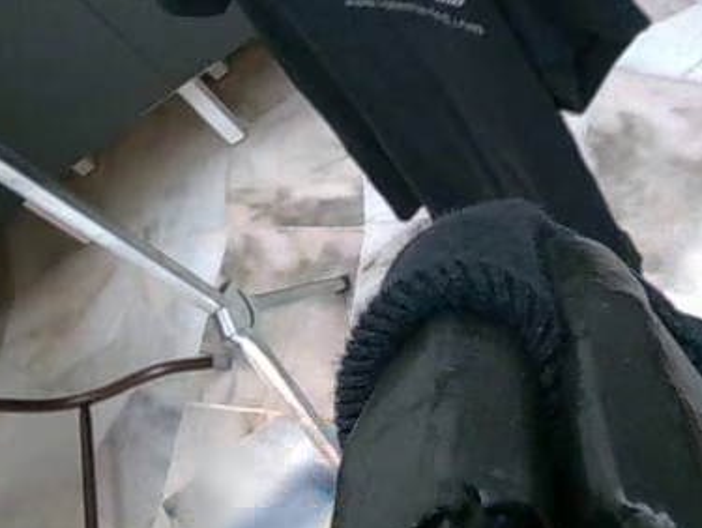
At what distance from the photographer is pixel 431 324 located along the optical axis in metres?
0.066

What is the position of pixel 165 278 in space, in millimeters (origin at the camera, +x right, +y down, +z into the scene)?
(-196, 16, 833)

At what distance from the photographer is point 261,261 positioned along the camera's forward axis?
1.380 m

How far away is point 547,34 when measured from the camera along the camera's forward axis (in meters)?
0.587

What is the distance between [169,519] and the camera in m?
1.200

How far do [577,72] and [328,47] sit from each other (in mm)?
225

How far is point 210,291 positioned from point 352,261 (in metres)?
0.422

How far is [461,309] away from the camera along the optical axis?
66mm

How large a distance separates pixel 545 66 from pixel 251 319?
1.542 feet

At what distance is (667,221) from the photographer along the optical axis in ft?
3.242

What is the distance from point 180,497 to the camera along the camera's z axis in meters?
1.211

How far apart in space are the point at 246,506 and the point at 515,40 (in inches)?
31.88

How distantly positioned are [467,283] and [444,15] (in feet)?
1.860

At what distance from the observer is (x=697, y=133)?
1032 mm

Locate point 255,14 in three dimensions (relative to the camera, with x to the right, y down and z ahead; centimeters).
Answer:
(-8.7, -23.4, 72.8)

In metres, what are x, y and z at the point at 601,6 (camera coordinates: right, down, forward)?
(0.194, -0.199, 0.572)

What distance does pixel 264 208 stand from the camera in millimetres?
1449

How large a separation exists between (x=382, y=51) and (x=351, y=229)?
661 millimetres
